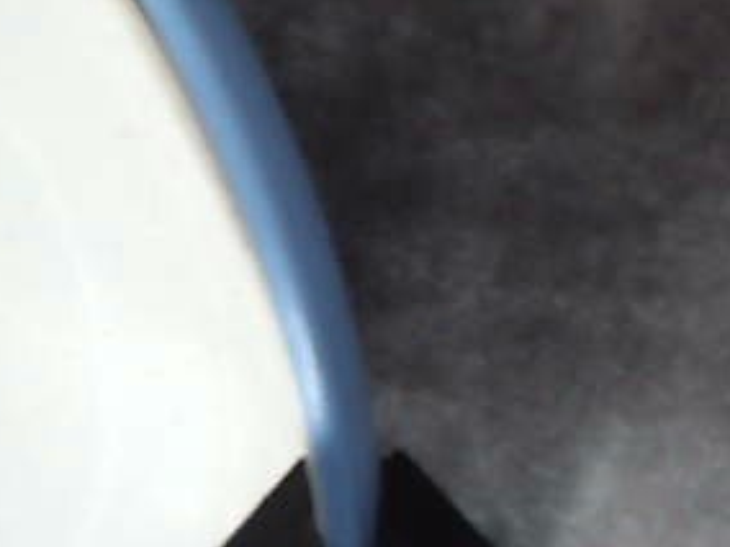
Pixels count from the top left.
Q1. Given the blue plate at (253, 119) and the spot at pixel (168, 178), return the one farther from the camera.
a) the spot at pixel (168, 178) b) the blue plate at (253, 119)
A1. a

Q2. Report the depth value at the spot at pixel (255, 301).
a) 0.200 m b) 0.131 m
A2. b

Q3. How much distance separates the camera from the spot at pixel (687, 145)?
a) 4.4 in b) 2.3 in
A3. a

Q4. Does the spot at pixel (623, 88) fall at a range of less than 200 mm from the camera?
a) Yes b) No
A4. a

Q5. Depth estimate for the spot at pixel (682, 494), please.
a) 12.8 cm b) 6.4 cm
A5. a

